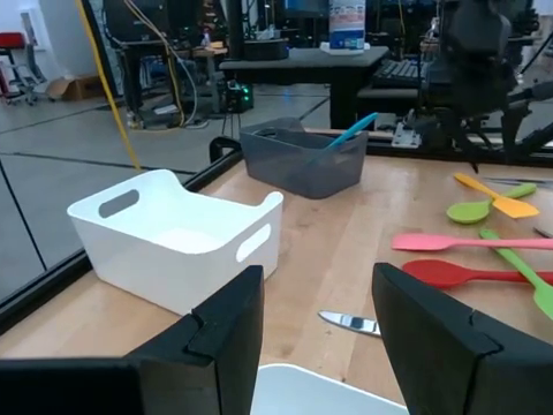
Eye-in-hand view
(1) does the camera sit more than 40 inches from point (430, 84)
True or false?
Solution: false
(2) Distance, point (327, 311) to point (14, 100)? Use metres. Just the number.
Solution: 6.408
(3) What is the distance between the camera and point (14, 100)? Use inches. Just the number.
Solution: 207.9
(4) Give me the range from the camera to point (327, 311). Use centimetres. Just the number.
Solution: 33.6
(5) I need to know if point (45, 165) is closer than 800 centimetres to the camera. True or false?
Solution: true
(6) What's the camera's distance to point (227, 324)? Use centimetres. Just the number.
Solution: 6.9
